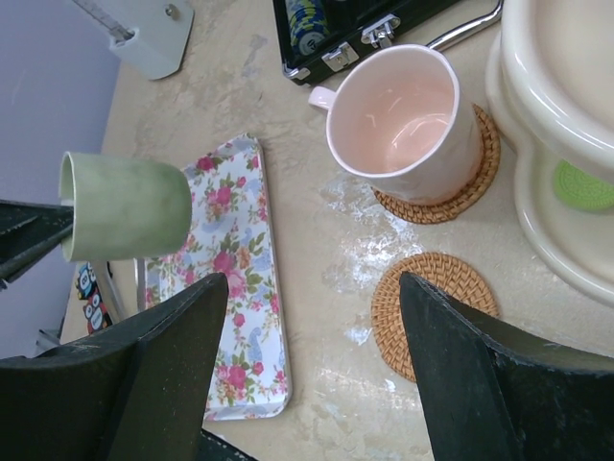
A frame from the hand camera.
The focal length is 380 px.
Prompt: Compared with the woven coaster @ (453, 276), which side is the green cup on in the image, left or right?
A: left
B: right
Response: A

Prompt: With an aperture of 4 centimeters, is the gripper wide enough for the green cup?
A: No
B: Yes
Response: A

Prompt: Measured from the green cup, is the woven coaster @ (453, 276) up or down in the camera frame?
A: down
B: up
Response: A

